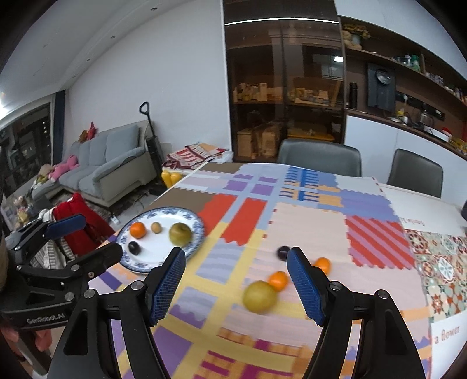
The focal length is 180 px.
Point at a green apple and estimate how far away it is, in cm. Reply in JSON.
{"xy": [180, 233], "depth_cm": 32.6}
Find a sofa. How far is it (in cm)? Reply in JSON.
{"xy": [111, 163], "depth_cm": 147.7}
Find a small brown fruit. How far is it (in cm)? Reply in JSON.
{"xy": [156, 227], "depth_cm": 37.9}
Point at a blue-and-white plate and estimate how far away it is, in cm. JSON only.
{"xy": [157, 256], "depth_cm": 32.6}
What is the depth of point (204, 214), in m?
0.447
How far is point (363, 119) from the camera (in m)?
0.815
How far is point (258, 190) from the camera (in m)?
0.542
